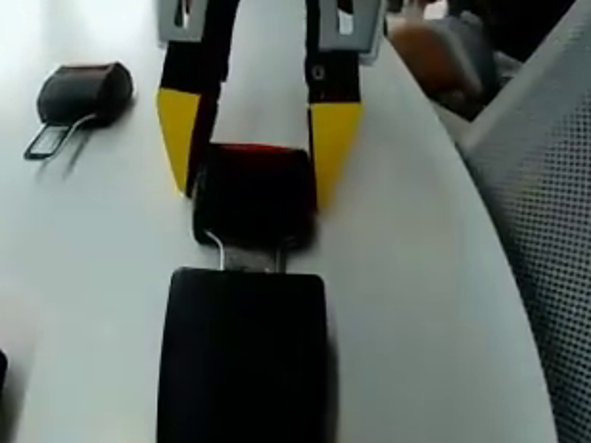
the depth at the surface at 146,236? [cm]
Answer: Roughly 16.7 cm
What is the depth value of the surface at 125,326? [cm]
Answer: Roughly 13.8 cm
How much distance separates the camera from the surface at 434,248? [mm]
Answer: Roughly 187 mm
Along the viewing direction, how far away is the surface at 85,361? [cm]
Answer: Roughly 12.6 cm
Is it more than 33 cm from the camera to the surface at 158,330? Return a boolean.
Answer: False
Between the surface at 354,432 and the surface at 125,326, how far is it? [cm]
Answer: Roughly 9.2 cm
